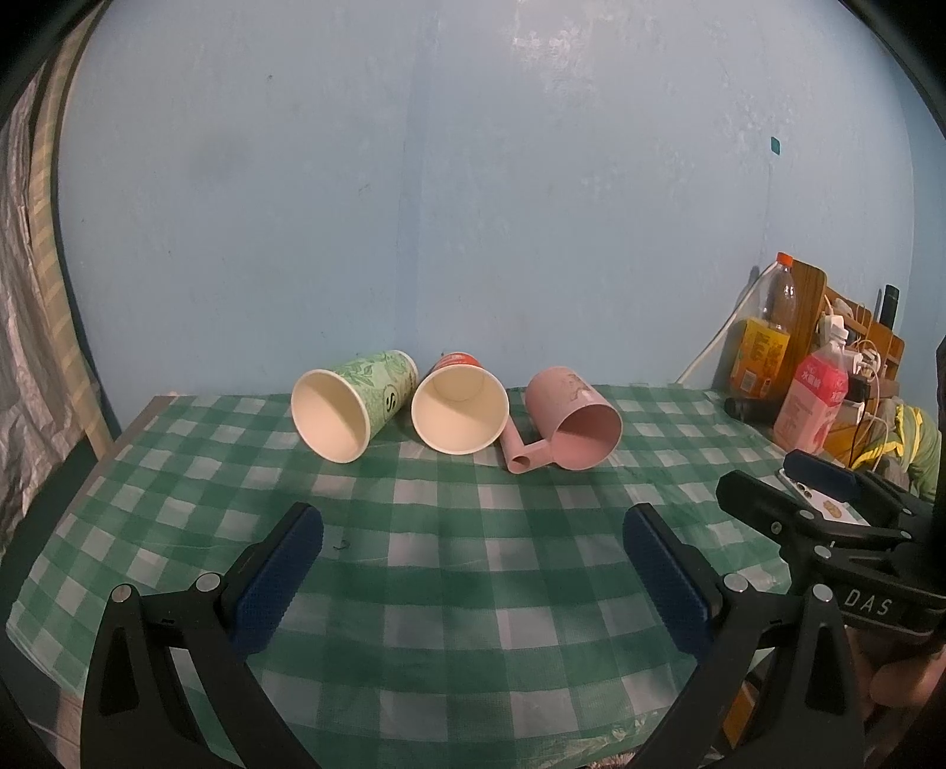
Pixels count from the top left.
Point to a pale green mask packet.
Not in frame.

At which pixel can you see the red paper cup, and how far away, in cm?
(460, 407), 38.5 cm

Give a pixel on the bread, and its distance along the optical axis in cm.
Not in the image.

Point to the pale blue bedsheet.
Not visible.

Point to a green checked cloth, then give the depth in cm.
(449, 568), 22.9 cm

